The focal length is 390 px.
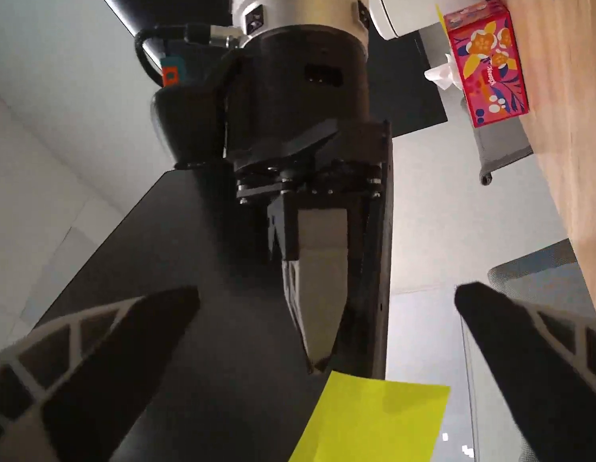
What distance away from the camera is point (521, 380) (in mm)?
77

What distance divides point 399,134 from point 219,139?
147.2cm

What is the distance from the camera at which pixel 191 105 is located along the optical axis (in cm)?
18.7

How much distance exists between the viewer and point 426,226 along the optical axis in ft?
7.313

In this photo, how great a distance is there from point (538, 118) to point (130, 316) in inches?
30.92

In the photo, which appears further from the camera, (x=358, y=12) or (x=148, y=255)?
(x=148, y=255)

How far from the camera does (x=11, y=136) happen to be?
1.930 meters

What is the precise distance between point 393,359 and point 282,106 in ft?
8.964

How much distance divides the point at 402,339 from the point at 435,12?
2328mm

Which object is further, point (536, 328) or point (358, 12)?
point (358, 12)

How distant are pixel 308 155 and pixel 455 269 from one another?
2599mm

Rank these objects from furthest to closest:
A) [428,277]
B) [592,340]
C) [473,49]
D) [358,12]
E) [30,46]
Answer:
[428,277] → [30,46] → [473,49] → [358,12] → [592,340]

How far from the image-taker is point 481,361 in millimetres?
2357

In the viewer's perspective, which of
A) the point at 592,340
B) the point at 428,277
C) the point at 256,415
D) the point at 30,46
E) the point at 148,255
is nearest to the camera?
the point at 592,340

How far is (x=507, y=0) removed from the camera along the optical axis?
59.5cm

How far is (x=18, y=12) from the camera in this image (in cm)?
146.4

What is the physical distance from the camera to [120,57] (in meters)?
1.581

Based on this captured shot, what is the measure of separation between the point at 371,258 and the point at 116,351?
0.755 feet

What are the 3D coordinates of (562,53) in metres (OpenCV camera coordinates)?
(0.307, -0.203, 0.387)

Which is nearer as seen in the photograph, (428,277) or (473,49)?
(473,49)

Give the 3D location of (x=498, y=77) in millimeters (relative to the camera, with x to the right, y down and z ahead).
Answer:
(402, -303, 708)

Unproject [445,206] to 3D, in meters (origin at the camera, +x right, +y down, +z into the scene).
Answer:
(0.810, -0.122, 2.064)

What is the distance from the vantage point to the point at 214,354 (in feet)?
0.903
